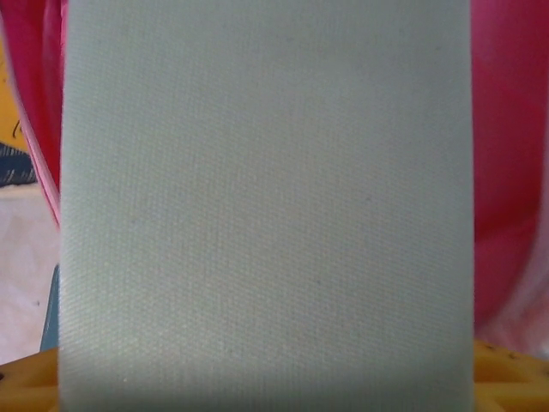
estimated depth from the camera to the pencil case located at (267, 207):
6 centimetres
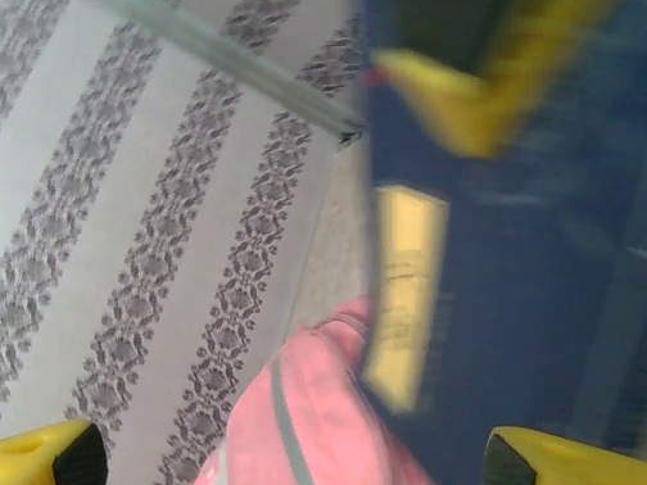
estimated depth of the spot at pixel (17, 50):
65 centimetres
